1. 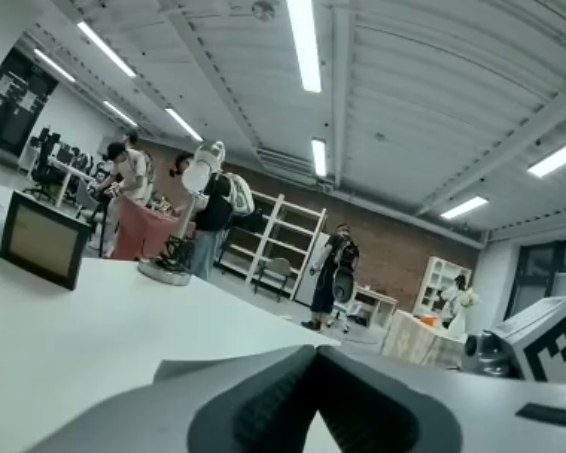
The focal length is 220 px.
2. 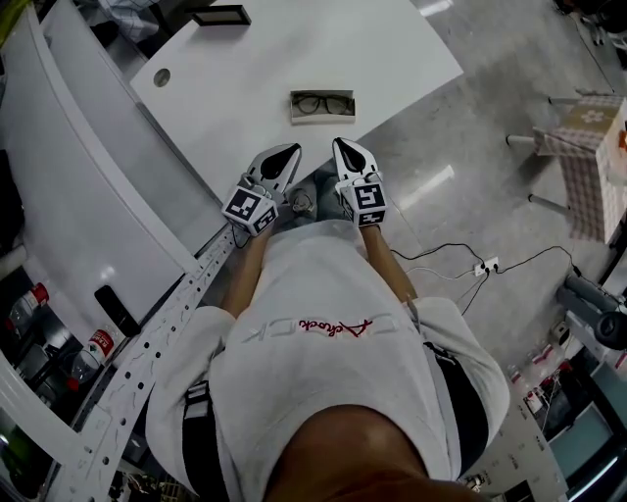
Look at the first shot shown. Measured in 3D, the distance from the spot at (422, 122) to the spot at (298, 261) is 3.3 metres.
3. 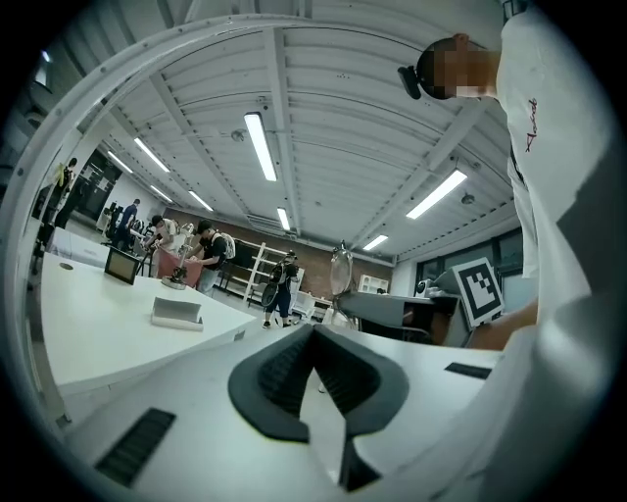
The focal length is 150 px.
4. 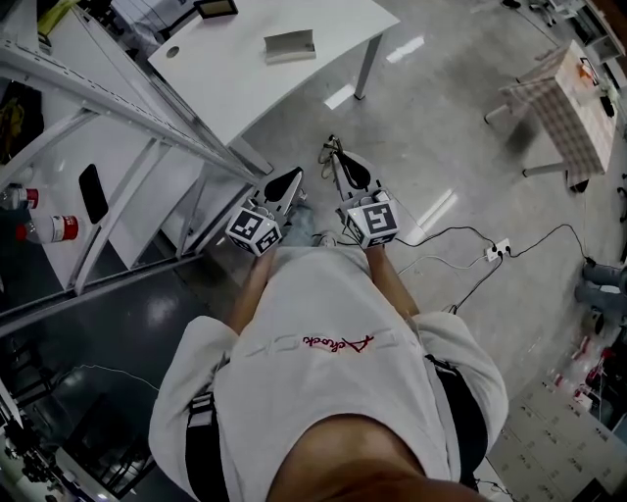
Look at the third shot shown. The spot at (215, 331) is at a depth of 0.4 metres.
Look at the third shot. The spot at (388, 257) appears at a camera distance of 4.9 metres.
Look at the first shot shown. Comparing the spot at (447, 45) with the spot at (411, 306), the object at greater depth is the spot at (411, 306).
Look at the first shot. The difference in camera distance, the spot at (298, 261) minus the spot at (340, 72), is 2.6 metres.
